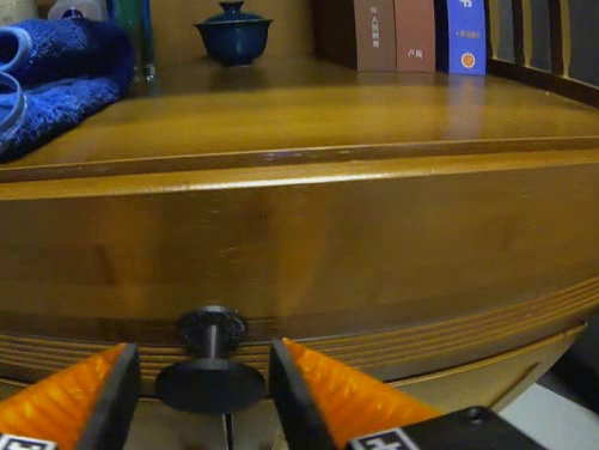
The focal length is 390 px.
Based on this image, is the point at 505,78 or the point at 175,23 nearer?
the point at 505,78

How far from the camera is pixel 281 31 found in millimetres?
406

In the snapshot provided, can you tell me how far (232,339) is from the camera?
137mm

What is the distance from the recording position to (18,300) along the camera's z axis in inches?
4.74

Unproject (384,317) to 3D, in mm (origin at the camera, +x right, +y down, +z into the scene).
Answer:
(35, 42, 151)

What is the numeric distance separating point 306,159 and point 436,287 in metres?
0.080

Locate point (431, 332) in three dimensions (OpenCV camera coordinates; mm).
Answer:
(60, 54, 160)

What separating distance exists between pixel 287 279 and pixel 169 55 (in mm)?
392

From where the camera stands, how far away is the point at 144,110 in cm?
18.1

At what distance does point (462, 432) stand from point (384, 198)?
0.083 metres

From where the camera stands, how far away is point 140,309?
0.425 ft

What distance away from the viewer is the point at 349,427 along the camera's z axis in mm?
87

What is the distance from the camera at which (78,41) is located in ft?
0.528

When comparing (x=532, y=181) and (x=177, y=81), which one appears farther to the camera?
(x=177, y=81)

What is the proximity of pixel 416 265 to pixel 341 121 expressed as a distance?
71 mm

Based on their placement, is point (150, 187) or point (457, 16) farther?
point (457, 16)

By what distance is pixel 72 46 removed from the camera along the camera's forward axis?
0.509ft

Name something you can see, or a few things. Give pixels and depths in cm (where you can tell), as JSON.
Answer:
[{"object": "polished wooden bench", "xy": [383, 113], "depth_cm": 16.8}, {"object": "round black drawer knob", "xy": [209, 364]}, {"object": "brown wooden cabinet", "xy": [214, 244], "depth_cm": 12.2}]
